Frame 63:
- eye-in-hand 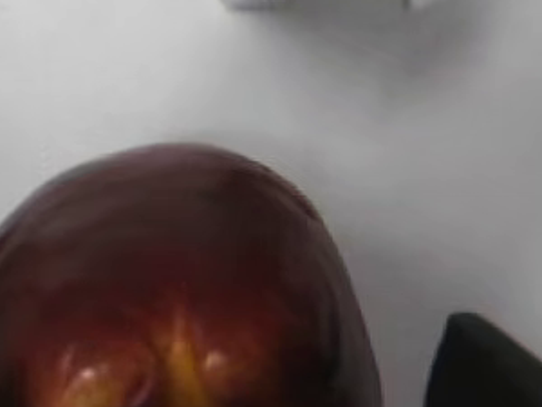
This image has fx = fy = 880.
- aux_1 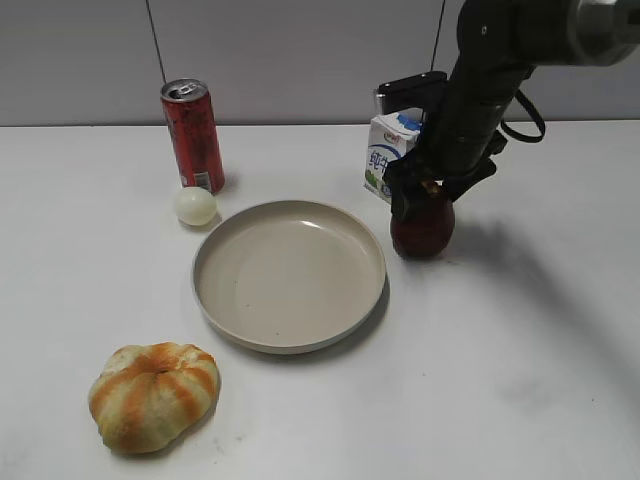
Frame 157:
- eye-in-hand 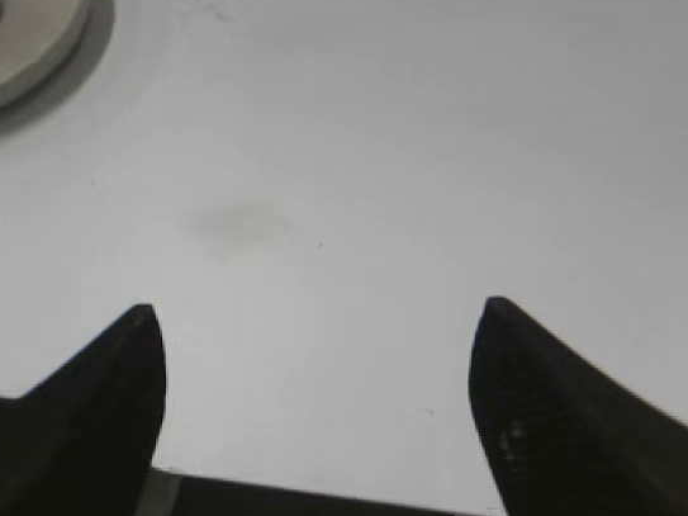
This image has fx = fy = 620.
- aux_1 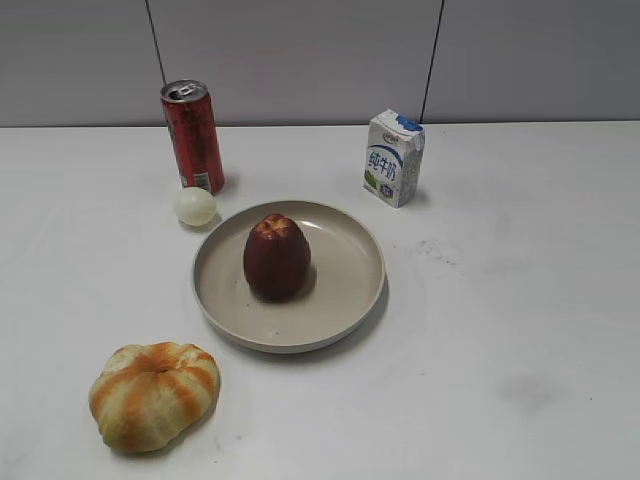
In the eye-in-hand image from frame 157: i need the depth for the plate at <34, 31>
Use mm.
387
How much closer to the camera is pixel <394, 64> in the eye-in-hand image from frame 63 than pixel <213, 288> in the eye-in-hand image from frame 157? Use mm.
177
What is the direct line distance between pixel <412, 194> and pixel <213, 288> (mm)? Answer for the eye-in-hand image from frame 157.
116
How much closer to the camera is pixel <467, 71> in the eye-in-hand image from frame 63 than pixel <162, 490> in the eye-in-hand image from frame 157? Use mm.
137
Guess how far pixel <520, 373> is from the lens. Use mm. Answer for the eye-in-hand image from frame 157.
99
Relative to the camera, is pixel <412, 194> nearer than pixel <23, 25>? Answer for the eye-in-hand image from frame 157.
yes
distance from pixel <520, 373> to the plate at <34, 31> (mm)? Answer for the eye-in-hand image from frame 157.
400
